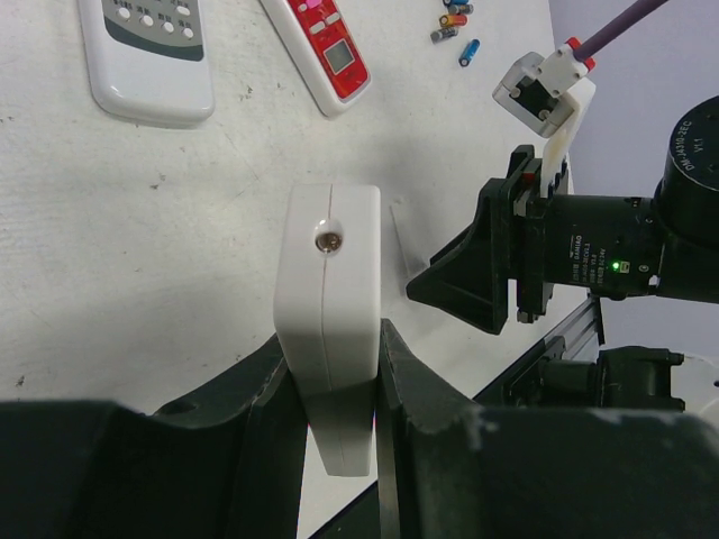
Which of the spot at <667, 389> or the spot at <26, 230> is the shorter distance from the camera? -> The spot at <26, 230>.
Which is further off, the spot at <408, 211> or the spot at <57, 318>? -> The spot at <408, 211>.
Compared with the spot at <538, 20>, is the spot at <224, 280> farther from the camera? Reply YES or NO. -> NO.
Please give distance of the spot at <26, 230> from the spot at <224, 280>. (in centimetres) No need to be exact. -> ~9 cm.
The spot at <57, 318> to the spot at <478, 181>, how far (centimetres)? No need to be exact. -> ~40 cm.
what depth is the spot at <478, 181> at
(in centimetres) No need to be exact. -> ~46 cm.
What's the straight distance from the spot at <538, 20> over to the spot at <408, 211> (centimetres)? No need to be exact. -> ~49 cm.
